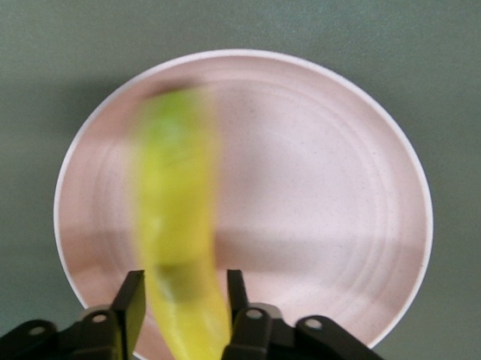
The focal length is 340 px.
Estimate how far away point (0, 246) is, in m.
0.22
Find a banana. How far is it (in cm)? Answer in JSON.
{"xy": [176, 141], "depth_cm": 13.9}
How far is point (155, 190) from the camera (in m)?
0.14
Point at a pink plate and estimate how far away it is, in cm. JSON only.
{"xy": [326, 217], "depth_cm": 18.6}
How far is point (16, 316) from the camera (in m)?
0.24
